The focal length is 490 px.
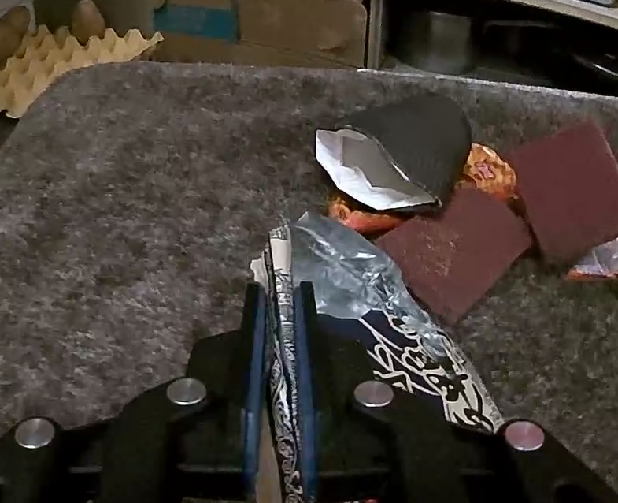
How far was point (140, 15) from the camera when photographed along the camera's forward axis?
689 millimetres

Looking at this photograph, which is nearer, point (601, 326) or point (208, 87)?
point (601, 326)

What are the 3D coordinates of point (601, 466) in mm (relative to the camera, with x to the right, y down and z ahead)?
(123, 95, 165)

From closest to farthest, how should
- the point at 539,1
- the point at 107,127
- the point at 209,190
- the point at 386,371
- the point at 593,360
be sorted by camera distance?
the point at 386,371, the point at 593,360, the point at 209,190, the point at 107,127, the point at 539,1

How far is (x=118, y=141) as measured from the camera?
32.5cm

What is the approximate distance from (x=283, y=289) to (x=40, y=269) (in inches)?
6.60

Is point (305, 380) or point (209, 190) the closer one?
point (305, 380)

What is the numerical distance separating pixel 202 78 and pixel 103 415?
1.017 ft

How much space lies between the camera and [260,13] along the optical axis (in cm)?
67.0

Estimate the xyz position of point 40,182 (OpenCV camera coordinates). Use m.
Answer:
(-0.178, -0.041, 0.286)

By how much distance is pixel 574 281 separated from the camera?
0.813ft

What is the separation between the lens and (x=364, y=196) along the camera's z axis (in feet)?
0.901

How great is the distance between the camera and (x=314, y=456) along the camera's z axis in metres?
0.070

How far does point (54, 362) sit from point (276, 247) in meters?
0.126

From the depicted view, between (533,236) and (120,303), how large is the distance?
0.726 ft

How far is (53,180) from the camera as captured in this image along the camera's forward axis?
28.7 centimetres

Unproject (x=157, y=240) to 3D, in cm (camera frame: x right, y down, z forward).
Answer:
(-8.2, -0.5, 25.6)

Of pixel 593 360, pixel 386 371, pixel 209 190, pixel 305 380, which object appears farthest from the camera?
pixel 209 190

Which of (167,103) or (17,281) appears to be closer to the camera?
(17,281)

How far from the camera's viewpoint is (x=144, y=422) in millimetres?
71

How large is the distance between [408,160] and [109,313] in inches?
6.67

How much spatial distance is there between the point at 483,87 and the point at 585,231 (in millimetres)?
240

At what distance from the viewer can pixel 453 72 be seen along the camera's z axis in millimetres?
863
